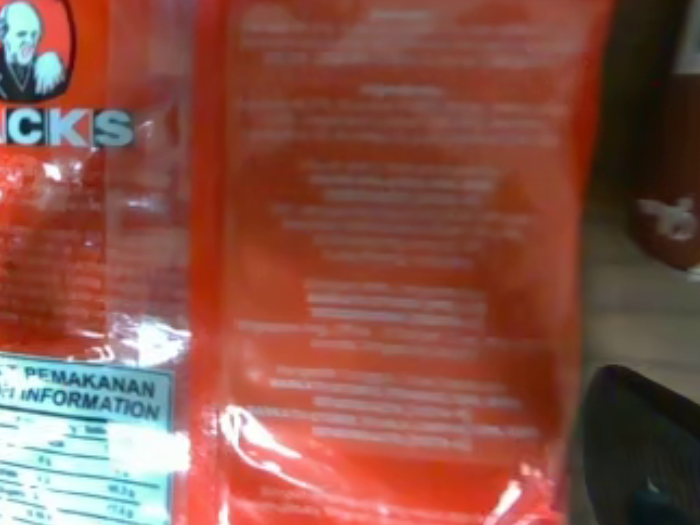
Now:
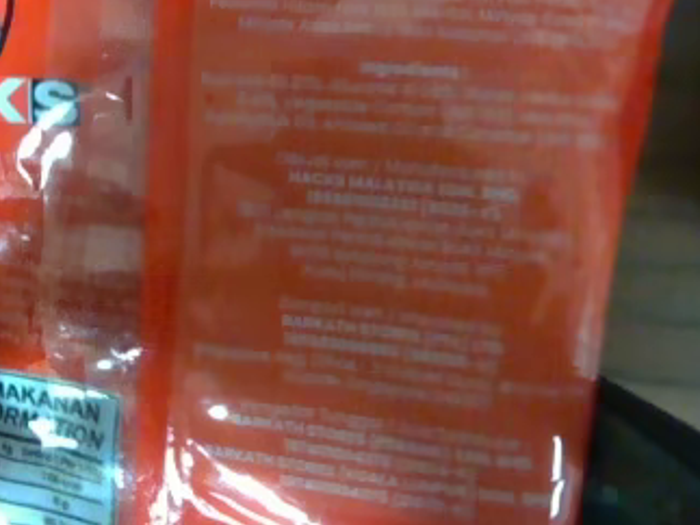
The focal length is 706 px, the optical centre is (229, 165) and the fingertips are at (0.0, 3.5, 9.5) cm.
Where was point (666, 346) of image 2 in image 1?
[591, 323]
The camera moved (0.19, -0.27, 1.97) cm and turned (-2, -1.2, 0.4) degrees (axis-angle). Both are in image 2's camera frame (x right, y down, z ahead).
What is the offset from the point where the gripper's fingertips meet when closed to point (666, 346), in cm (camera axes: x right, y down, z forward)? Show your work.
Same point in image 1: (591, 323)
Lens distortion: small
Without the rotation = (591, 323) rotated by (2, 1.2, -0.4) degrees = (608, 296)
Parallax in x = 608 - 666 = -58 px
Pixels from centre = 608 - 229 = 379 px
Depth = (focal length * move right - pixels from centre * move ahead) / parallax = (706 * 0.19 - 379 * 1.97) / (-58) = (134.14 - 746.63) / (-58) = -612.49 / (-58) = 10.6 cm
Right of the camera = (x - centre x) * depth / focal length = (666 - 229) * 10.6 / 706 = 6.6 cm
Down from the camera = (y - centre y) * depth / focal length = (346 - 165) * 10.6 / 706 = 2.7 cm
Offset = (right, down, depth) - fingertips = (6.6, 2.7, 10.6) - (0.0, 3.5, 9.5) = (6.6, -0.8, 1.1) cm
Would the fingertips close on that exact spot? no
